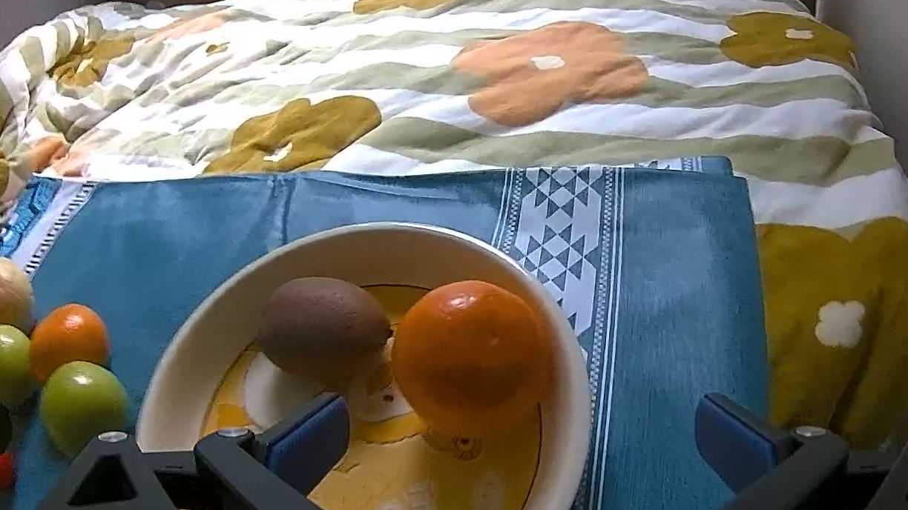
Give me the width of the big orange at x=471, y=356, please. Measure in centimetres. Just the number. 6.1
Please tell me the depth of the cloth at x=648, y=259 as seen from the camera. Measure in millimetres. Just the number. 280
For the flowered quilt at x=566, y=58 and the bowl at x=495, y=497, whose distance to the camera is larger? flowered quilt
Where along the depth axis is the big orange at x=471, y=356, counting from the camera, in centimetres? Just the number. 20.0
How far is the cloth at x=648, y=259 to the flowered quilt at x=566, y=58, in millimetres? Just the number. 596
